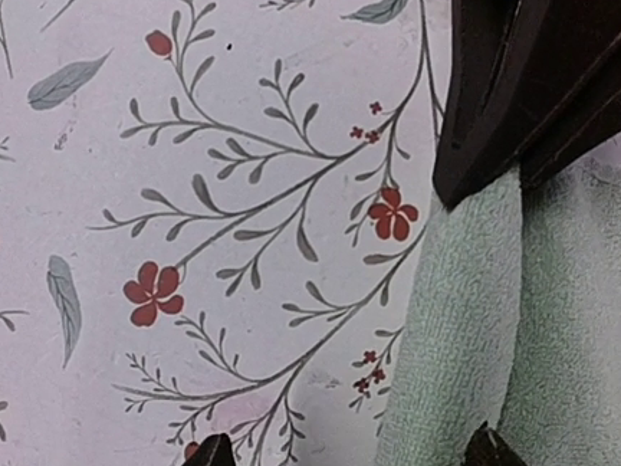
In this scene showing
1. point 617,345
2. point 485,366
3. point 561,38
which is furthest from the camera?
point 617,345

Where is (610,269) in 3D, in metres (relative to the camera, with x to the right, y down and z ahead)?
(0.094, 0.013, 0.135)

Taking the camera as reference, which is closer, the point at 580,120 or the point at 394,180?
the point at 580,120

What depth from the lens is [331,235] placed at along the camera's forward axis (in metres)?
0.14

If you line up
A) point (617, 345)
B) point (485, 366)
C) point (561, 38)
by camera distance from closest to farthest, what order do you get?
point (561, 38) < point (485, 366) < point (617, 345)

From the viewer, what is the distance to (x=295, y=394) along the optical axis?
0.14 metres

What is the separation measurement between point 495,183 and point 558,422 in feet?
0.24

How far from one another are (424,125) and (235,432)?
10.9cm

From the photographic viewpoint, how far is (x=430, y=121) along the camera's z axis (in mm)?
150

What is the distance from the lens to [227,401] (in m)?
0.13

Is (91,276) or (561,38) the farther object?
(91,276)

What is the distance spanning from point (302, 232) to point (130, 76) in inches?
2.87

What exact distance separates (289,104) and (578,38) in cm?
8.9

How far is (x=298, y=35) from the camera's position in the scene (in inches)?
5.86

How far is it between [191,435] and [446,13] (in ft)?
0.52

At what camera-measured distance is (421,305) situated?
119 mm

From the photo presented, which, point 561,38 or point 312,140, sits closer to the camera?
point 561,38

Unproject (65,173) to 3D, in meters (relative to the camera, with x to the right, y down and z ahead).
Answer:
(-0.075, -0.017, 0.136)

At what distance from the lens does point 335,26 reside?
150 millimetres

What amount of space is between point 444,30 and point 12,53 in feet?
0.49

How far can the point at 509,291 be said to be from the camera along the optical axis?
11.3 cm

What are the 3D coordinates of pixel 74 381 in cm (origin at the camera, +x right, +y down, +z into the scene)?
(-7.0, 4.4, 12.9)

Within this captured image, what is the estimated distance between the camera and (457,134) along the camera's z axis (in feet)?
0.40
